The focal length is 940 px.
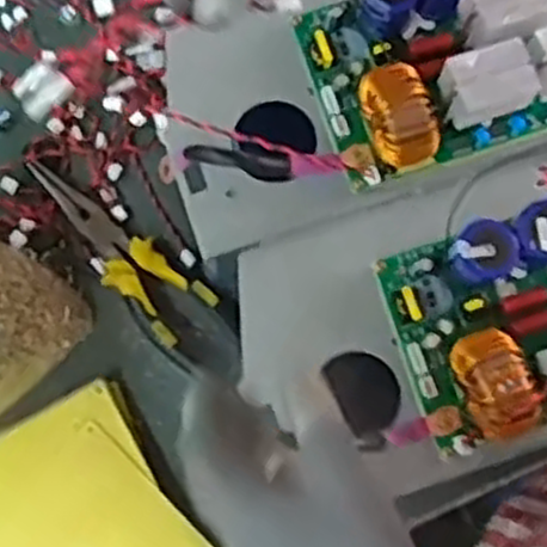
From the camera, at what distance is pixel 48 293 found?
62.7 centimetres

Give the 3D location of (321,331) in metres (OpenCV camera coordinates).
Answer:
(0.029, 0.034, 0.575)

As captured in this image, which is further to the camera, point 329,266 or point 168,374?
point 168,374

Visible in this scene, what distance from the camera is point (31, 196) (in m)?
0.666

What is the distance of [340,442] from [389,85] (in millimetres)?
219

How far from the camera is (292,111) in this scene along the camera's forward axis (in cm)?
60.2

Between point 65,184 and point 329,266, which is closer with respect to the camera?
point 329,266

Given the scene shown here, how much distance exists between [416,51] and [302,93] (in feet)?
0.250

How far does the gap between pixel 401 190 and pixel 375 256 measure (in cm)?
4.4

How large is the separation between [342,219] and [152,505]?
0.741 feet

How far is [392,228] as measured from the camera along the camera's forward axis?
581 mm

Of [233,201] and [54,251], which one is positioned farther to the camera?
[54,251]

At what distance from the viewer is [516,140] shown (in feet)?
1.914

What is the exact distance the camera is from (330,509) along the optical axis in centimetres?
40.9

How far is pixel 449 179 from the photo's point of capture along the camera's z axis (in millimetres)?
577

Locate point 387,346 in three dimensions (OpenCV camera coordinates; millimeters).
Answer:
(68, 43, 570)

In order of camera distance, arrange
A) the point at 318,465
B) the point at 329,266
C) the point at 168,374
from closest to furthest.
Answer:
1. the point at 318,465
2. the point at 329,266
3. the point at 168,374

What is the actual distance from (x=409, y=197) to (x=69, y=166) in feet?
0.816

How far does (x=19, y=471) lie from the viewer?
2.067ft

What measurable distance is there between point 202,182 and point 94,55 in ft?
0.546

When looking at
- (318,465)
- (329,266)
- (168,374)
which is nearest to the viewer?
(318,465)

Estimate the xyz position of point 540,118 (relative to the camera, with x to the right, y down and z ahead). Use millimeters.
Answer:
(167, -97, 584)

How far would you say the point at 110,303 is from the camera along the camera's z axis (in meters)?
0.664
